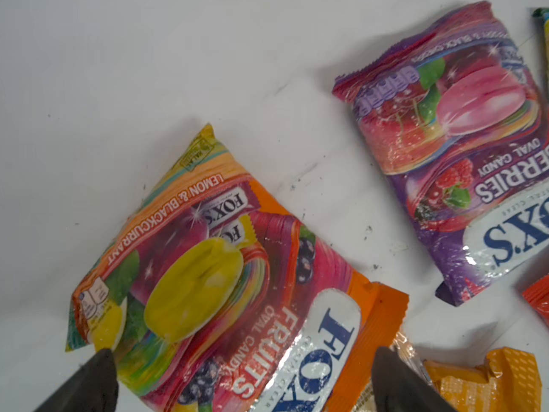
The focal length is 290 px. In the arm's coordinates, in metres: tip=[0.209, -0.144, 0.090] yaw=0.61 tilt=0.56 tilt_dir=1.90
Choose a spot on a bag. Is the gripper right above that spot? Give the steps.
Bag: pixel (242, 325)
Where the gripper would land: (231, 323)
Offset right in the image ≈ 0.005 m
Offset up in the image ≈ -0.001 m
Image right, in the arm's axes = (cos(yaw), sin(yaw)) = (cos(0.61), sin(0.61)) = (0.820, 0.573)
Image up, in the arm's axes = (-sin(yaw), cos(yaw)) = (-0.573, 0.820)
Move = offset right × image right + offset up × image up = 0.005 × (0.820, 0.573) + (-0.001) × (-0.573, 0.820) = (0.005, 0.002) m
Goal = tip + move = (0.209, -0.144) + (0.005, 0.002) = (0.214, -0.142) m
Length of the move = √(0.005² + 0.002²) = 0.005 m
Lined up (within 0.02 m)? 0.005 < 0.02, so yes
